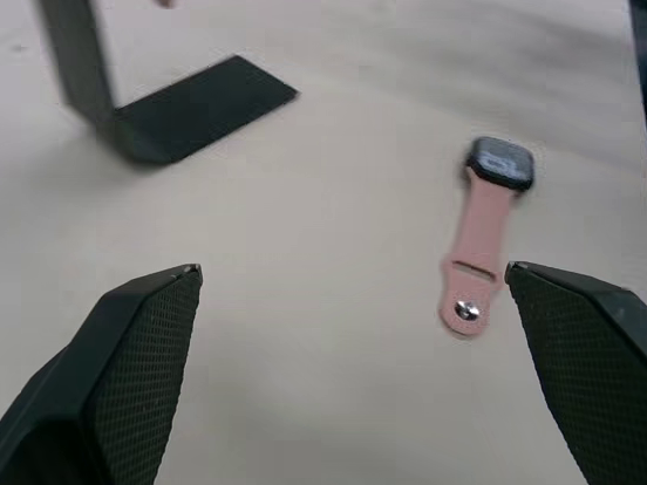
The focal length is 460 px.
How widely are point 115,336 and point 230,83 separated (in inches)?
9.52

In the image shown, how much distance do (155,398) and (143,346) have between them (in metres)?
0.010

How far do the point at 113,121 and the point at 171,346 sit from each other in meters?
0.150

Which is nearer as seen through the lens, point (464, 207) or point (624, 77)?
point (464, 207)

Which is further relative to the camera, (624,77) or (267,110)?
(624,77)

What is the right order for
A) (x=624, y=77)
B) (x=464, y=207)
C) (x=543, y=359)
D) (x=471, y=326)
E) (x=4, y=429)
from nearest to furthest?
(x=4, y=429), (x=543, y=359), (x=471, y=326), (x=464, y=207), (x=624, y=77)

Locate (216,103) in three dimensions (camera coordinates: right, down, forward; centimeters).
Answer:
(-6.2, -8.0, 26.5)

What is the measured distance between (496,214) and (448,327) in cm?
8.0

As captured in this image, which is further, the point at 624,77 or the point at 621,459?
the point at 624,77

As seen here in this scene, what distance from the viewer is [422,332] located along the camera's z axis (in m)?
0.185

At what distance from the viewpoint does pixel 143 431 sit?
0.070 m

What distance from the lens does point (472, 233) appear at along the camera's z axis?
229mm

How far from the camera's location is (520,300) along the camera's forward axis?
0.322ft

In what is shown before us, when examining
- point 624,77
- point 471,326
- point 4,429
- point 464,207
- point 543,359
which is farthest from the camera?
point 624,77

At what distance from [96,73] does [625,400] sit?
7.87 inches

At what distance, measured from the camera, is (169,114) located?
25.2 cm

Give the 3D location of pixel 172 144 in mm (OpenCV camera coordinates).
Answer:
(-78, -51, 236)

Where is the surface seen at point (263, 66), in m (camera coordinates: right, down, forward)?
(-0.040, -0.117, 0.302)

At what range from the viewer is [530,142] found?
11.13 inches

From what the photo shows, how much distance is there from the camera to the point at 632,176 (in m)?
0.277

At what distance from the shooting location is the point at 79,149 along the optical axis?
0.231m

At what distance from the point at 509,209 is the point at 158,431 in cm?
21.4

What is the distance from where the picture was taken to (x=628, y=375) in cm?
6.5
